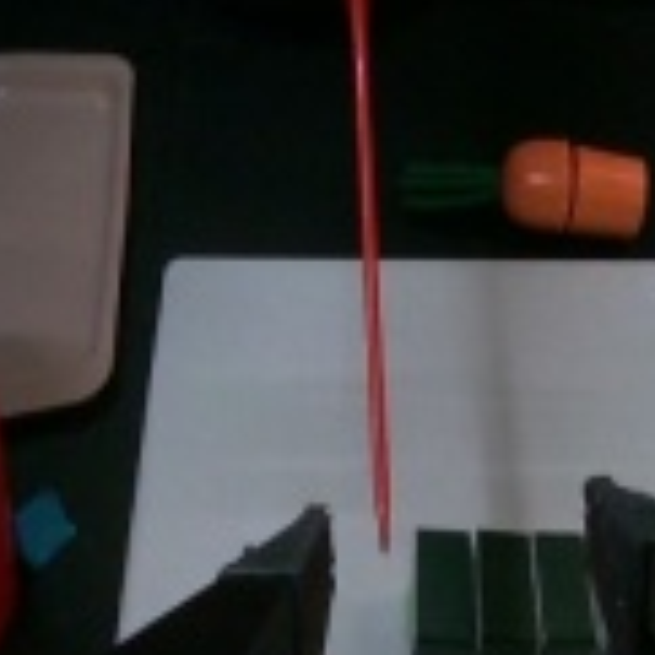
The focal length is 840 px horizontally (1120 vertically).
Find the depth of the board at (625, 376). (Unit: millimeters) ~384 mm.
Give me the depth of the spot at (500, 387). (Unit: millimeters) ~381 mm.
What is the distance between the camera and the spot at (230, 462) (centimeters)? ~35.9 cm.
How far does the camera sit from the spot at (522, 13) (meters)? ~0.558 m.
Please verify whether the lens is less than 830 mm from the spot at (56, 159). Yes.
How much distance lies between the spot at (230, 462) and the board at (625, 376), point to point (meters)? ~0.186 m.
